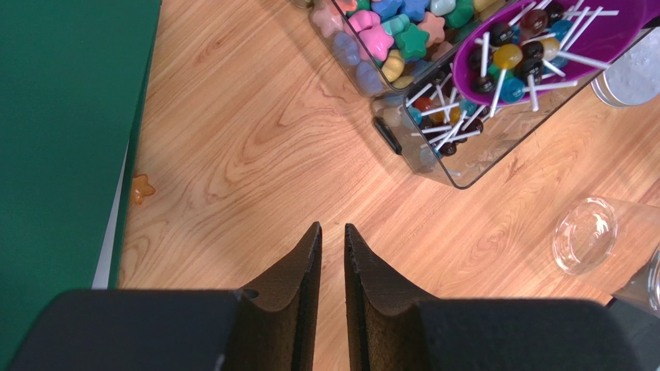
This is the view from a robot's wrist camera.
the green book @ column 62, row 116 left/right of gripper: Left
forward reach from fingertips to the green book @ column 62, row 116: 0.069 m
